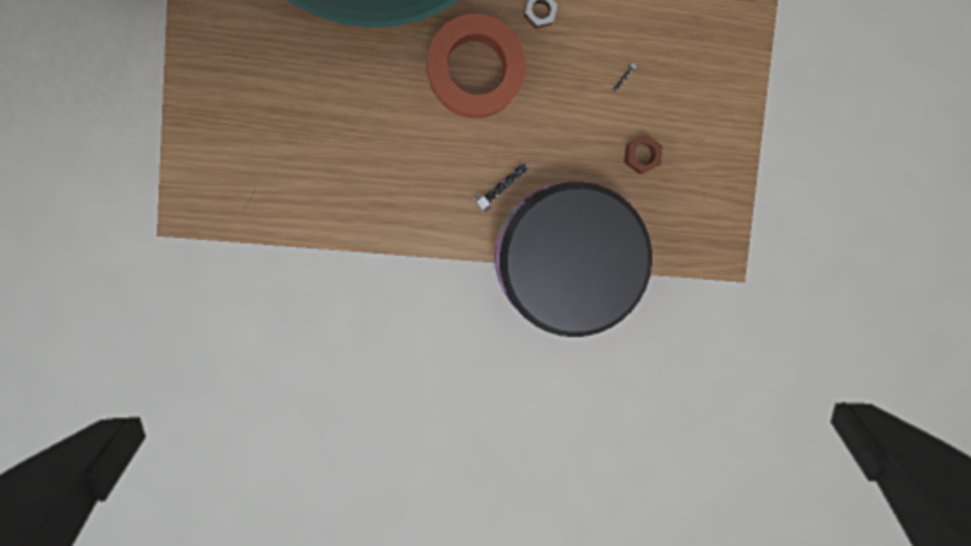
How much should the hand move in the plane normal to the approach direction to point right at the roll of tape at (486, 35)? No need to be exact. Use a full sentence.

Move the gripper 3 mm to the left and 8 mm up.

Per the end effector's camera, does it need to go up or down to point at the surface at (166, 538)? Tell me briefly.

Should be down.

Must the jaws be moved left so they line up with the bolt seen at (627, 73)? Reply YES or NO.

NO

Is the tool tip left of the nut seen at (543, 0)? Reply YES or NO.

YES

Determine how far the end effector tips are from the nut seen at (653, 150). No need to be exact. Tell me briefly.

Looks like 327 mm.

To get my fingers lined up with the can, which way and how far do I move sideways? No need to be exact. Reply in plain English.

41 mm to the right to line up with the can.

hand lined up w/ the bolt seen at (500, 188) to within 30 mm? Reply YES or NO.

NO

